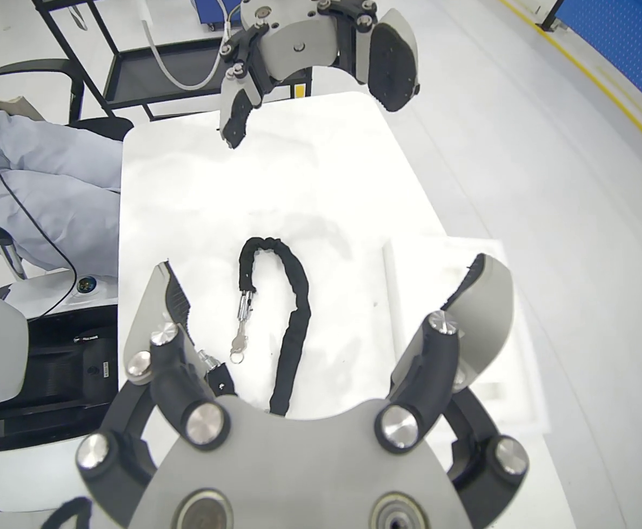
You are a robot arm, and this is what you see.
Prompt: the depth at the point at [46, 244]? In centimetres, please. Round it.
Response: 51 centimetres.

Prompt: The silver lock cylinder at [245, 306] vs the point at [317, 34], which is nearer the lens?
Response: The point at [317, 34], by the look of it.

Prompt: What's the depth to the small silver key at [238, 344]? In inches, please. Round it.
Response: Somewhere near 16 inches.

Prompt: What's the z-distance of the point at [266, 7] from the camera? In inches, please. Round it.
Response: Somewhere near 6 inches.

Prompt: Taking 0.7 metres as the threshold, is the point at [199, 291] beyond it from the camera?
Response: Nope.

